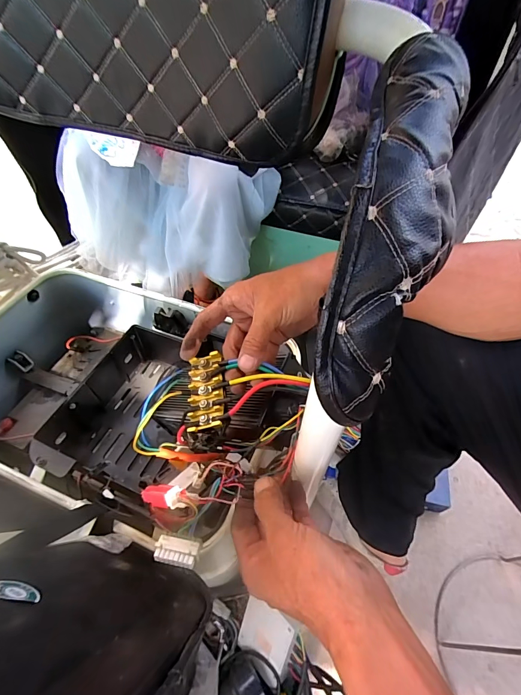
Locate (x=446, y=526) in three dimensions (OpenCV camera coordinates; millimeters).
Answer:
(445, 429, 853)

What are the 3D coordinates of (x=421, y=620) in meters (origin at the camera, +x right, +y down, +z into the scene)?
(0.334, 0.564, 0.736)

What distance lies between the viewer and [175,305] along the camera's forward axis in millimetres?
564

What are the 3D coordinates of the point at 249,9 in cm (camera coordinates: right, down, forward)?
(-0.8, -23.9, 25.2)

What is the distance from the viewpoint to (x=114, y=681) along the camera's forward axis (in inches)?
6.88

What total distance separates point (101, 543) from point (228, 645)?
1.094 feet

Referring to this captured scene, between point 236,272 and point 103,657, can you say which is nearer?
point 103,657

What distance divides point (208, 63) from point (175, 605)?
44.2cm

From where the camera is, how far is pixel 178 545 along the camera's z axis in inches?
11.62

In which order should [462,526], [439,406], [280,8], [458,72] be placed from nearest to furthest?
1. [458,72]
2. [280,8]
3. [439,406]
4. [462,526]

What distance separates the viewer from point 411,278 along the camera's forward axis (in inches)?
7.25

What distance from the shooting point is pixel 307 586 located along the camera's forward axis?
0.241 m

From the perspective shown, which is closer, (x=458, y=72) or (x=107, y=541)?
(x=458, y=72)

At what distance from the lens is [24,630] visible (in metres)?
0.185

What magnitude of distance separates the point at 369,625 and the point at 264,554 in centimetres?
8.9

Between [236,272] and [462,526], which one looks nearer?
[236,272]

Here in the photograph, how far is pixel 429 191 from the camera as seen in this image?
0.630 feet

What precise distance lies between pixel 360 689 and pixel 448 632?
724 millimetres

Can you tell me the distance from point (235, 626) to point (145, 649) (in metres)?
0.405

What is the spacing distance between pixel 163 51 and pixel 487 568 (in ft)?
3.532

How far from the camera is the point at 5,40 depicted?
34.4 cm

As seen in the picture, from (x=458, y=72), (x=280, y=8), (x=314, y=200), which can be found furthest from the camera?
(x=314, y=200)

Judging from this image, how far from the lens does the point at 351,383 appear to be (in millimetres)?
204
